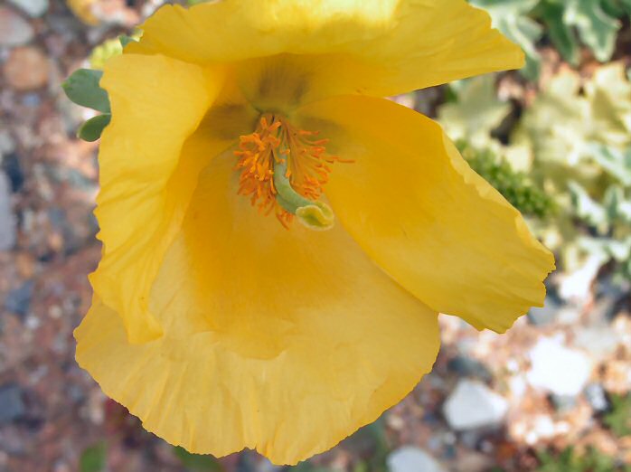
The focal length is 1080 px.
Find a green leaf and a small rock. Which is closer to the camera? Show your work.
Green leaf: pixel (508, 181), depth ≈ 19.9 cm
Small rock: pixel (558, 367), depth ≈ 26.4 cm
Compare the depths: 19.9 < 26.4
Closer: green leaf
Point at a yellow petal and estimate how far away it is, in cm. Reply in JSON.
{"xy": [262, 335], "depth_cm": 15.7}
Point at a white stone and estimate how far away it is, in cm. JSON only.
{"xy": [474, 406], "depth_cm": 25.8}
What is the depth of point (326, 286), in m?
0.164
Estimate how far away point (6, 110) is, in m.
0.241
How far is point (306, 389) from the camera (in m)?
0.156
